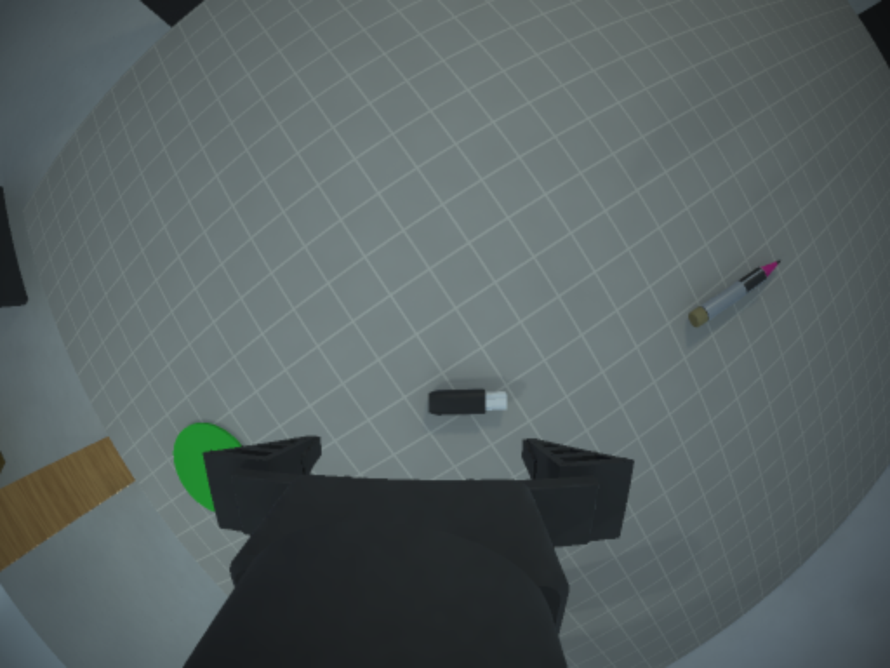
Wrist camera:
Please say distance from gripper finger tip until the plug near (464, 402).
About 4.7 in.

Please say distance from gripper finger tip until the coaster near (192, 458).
About 10.5 in.

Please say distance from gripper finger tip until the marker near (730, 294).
About 10.7 in.

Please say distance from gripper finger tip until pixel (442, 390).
About 4.9 in.

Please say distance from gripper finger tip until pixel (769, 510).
About 16.0 in.

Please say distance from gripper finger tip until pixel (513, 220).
About 7.2 in.

